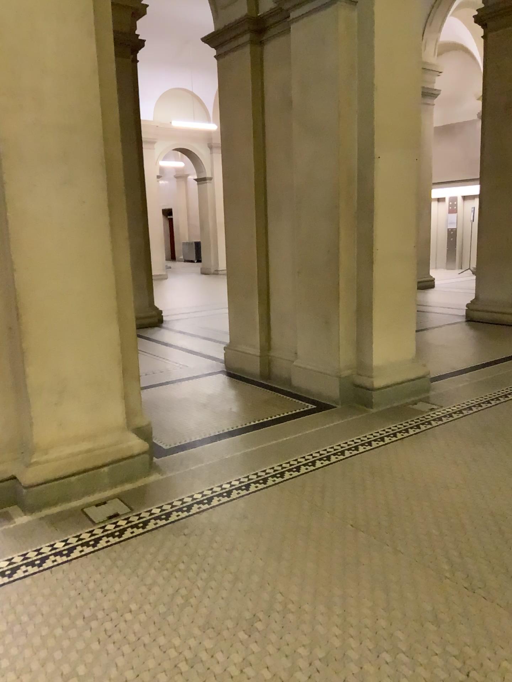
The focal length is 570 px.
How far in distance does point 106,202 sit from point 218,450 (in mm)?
1703

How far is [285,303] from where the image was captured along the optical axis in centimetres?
500

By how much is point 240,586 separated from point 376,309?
2.74 metres

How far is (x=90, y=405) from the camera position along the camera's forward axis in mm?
3215

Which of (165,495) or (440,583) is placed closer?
(440,583)

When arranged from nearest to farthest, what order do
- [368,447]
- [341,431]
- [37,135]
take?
[37,135] < [368,447] < [341,431]

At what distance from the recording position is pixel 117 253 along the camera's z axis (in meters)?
3.20

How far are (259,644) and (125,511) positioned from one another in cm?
118

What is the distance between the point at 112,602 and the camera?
7.23 ft

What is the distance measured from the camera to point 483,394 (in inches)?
181

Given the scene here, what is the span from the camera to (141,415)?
3625 mm

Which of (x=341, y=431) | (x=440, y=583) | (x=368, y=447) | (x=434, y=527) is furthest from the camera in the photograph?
(x=341, y=431)

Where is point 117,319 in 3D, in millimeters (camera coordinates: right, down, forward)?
(-787, -79, 3244)

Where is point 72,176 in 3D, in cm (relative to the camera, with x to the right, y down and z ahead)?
(-96, -83, 298)

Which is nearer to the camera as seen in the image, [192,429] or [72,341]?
[72,341]

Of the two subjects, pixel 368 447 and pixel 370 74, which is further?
pixel 370 74

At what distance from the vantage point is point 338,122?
436 centimetres

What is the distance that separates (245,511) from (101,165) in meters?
1.98

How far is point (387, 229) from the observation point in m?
4.45

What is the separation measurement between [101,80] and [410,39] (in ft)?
8.59

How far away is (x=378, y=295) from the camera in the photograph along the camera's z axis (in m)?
4.51

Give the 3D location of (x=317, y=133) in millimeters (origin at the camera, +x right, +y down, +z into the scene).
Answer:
(494, -1587, 4488)

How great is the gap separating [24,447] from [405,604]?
2.11m
